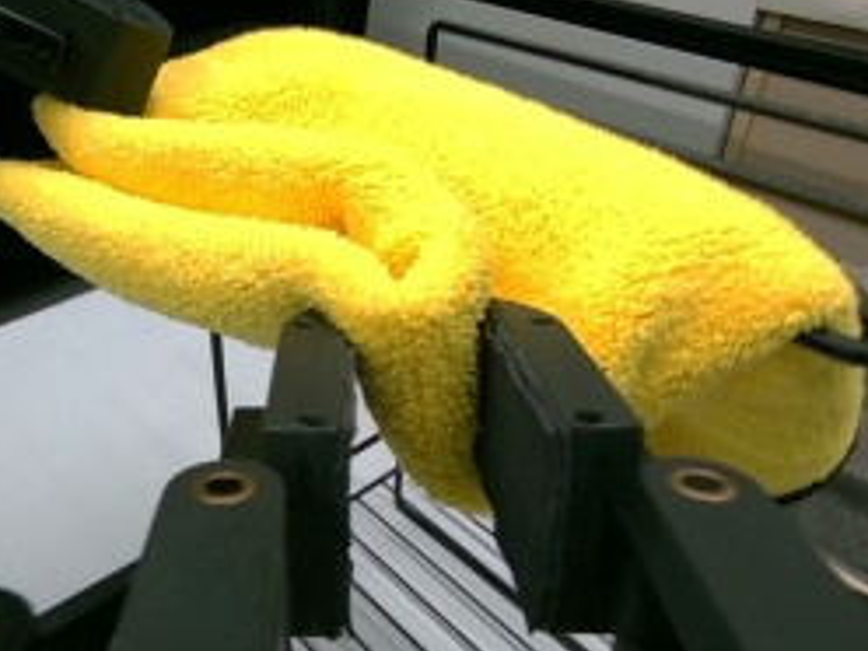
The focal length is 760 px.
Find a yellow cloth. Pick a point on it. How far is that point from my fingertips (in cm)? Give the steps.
Where the fingertips would meet: at (408, 358), depth: about 11.2 cm
Yellow cloth: at (330, 180), depth: about 12.8 cm
Forward = object depth - fingertip depth = 12.8 - 11.2 = 1.6 cm
Right of the fingertips: about -1.2 cm
Down from the fingertips: about -2.9 cm
Distance = sqrt(forward^2 + right^2 + down^2) = sqrt(1.6^2 + (-1.2)^2 + (-2.9)^2) = 3.5 cm
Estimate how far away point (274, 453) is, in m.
0.074
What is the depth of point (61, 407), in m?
0.496
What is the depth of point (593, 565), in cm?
7.6
